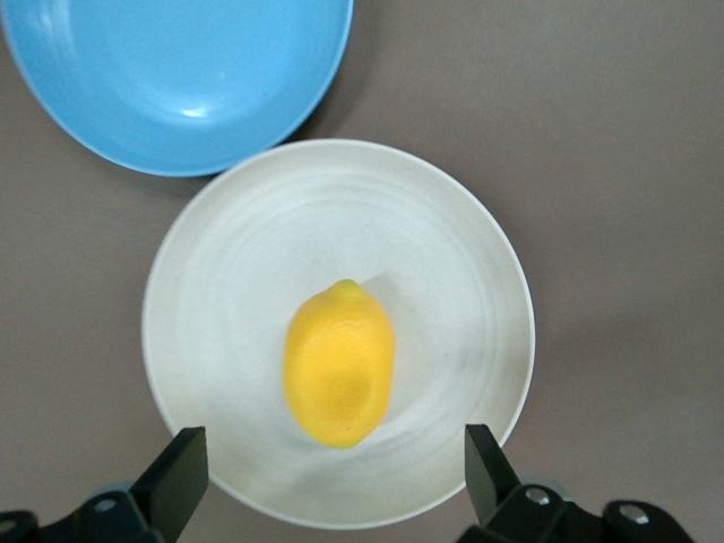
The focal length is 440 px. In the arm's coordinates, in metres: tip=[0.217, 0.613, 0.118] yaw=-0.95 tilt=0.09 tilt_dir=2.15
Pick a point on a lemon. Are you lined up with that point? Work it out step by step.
Lemon: at (341, 336)
Going straight down, the gripper lands at: (351, 383)
Offset right in the picture ≈ -0.005 m
Offset up in the picture ≈ 0.022 m
Picture right, in the arm's axes = (cos(yaw), sin(yaw)) = (cos(-0.95), sin(-0.95)) = (0.582, -0.813)
Picture up, in the arm's axes = (-sin(yaw), cos(yaw)) = (0.813, 0.582)
Move = offset right · picture right + offset up · picture up = -0.005 · (0.582, -0.813) + 0.022 · (0.813, 0.582) = (0.015, 0.017) m
Goal = tip + move = (0.217, 0.613) + (0.015, 0.017) = (0.232, 0.630) m
Length of the move = √(0.015² + 0.017²) = 0.023 m
Lined up (within 0.02 m)? 0.023 ≥ 0.02, so no
